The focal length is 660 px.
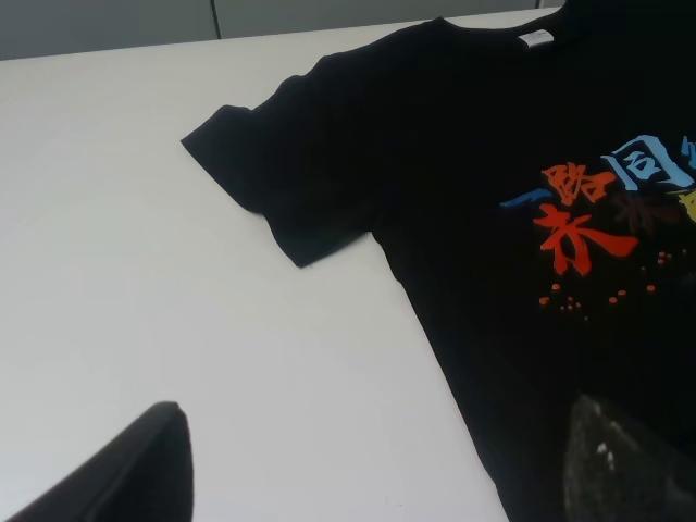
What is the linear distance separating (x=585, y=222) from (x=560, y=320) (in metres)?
0.089

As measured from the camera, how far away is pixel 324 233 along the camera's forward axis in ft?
1.539

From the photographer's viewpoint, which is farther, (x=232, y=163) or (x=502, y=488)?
(x=232, y=163)

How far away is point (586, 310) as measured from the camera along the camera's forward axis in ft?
1.399

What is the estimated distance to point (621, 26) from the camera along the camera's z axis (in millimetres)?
621

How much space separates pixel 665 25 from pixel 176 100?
45.3 centimetres

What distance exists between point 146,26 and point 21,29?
12.4 cm

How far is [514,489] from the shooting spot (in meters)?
0.357

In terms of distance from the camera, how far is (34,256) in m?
0.460

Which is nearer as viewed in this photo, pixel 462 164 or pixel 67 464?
pixel 67 464

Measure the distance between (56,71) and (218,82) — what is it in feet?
0.475

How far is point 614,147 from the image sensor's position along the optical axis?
1.705 feet

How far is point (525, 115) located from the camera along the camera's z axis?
547 millimetres

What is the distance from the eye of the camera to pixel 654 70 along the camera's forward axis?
581 millimetres

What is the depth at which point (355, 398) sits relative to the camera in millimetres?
395

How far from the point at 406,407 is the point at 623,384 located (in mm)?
129

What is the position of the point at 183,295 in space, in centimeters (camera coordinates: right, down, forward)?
(-10.9, 2.5, 44.0)

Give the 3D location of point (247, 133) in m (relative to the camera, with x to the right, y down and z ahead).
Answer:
(-0.079, -0.099, 0.530)

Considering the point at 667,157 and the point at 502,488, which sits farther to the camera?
the point at 667,157

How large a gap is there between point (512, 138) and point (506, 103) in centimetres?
4.4

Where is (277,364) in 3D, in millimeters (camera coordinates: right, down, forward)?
(-43, 66, 408)
